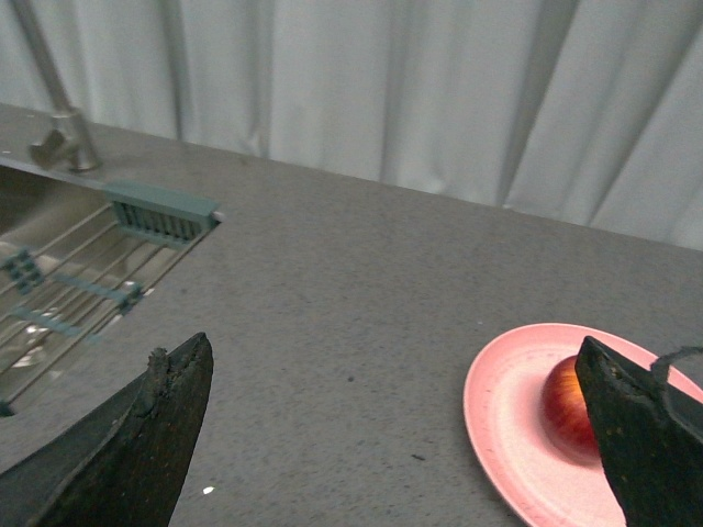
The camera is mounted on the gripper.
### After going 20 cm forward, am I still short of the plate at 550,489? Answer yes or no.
No

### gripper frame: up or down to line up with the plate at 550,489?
Down

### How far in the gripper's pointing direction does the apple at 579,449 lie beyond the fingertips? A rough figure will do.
6 in

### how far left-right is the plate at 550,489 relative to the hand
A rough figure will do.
6 in right

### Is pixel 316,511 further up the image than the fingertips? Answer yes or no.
No

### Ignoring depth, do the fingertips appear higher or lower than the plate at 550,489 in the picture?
Higher

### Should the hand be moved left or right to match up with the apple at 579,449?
Right

